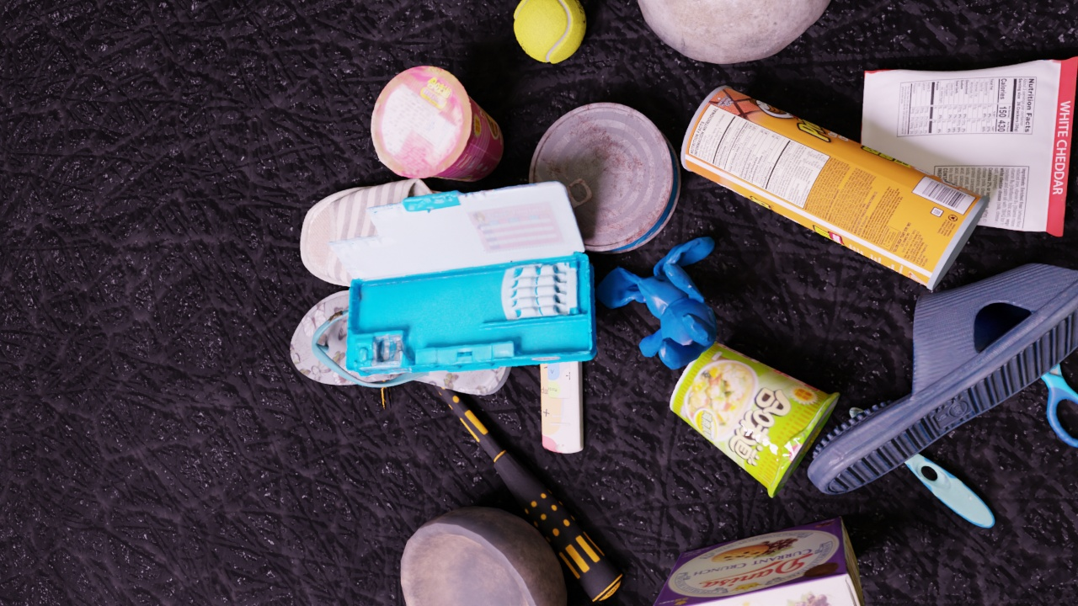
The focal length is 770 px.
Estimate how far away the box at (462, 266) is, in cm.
68.1
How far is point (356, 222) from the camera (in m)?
0.734
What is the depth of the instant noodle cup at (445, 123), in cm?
71.4
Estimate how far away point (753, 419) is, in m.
0.586
